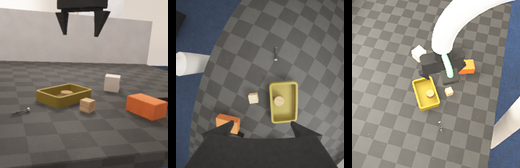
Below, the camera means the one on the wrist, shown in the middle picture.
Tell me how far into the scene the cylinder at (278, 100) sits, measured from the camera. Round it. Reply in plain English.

About 27 cm.

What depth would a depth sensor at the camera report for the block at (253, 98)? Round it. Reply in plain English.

Approximately 28 cm.

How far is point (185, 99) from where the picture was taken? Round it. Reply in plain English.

I'd estimate 105 cm.

